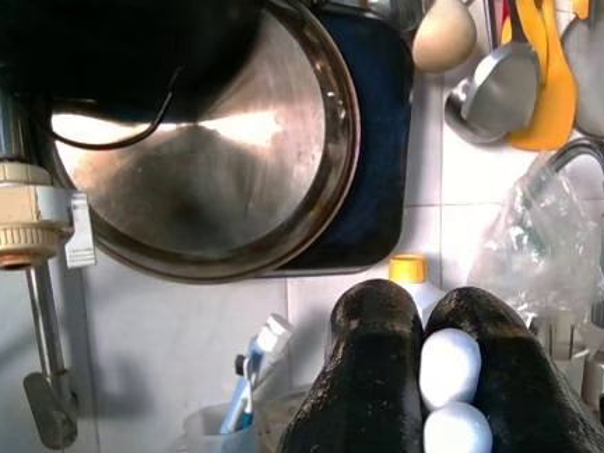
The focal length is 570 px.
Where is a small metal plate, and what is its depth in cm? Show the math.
Pixel: (217, 199)
Edge pixels: (106, 249), (349, 78)
Span in pixels = sqrt((349 - 106)^2 + (249 - 78)^2) = 297 px
Real span ≈ 26.1 cm
Depth = focal length * real span / span in pixels = 570 * 26.1 / 297 = 50.1 cm
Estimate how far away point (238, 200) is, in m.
0.476
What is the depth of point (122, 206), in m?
0.458
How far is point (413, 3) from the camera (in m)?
0.562
